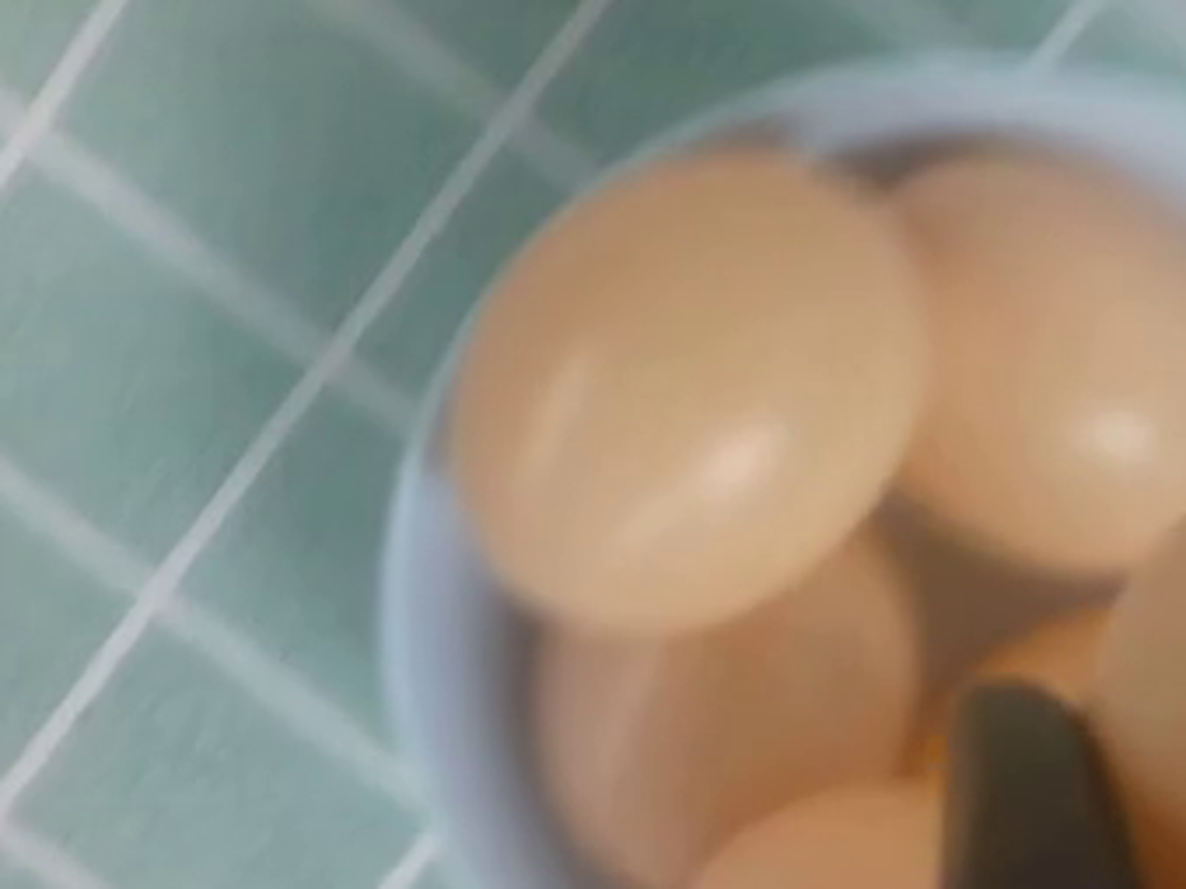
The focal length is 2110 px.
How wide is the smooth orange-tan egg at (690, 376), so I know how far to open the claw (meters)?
Just about 0.049 meters.
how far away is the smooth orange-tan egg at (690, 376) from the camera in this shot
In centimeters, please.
Approximately 19.8 centimeters.
